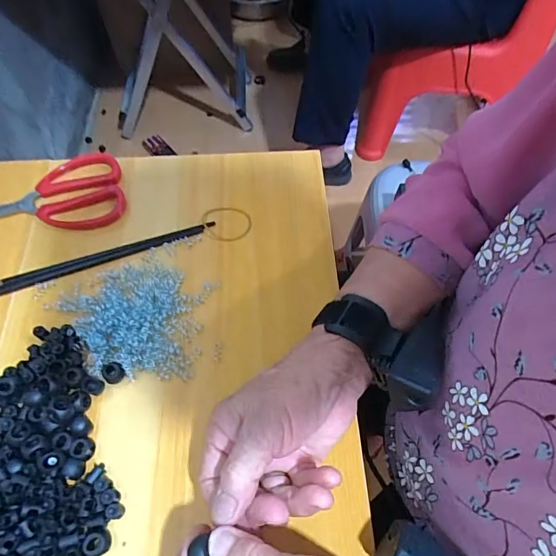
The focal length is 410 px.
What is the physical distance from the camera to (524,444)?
22.1 centimetres

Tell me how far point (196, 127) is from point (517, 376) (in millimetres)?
1316

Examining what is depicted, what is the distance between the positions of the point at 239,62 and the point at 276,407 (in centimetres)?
140.0

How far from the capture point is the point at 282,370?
27.0 cm

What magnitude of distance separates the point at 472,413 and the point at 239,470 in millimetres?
156

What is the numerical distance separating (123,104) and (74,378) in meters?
1.235

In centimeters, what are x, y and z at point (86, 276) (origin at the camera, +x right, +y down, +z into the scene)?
(-17.8, 0.1, 40.3)

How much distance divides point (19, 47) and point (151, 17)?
0.301 metres

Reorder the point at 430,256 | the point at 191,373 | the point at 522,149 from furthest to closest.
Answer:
the point at 191,373, the point at 430,256, the point at 522,149

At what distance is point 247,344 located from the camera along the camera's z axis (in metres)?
0.360

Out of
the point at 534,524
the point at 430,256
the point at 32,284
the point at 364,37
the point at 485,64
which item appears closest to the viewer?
the point at 534,524

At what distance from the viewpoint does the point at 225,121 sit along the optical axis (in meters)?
1.377

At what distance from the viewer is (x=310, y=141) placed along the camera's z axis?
1.041 meters

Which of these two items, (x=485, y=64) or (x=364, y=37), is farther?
(x=485, y=64)

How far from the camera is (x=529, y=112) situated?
0.789 feet

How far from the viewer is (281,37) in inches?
60.28

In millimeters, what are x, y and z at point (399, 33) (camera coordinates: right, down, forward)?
(250, -490, 879)

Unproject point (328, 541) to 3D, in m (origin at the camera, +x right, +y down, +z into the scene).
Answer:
(0.036, 0.189, 0.277)

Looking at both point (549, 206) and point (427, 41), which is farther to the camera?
point (427, 41)

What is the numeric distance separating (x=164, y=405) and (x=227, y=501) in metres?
0.116

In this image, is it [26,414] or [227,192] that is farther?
[227,192]

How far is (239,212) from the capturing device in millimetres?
450

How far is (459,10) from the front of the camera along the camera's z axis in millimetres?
872
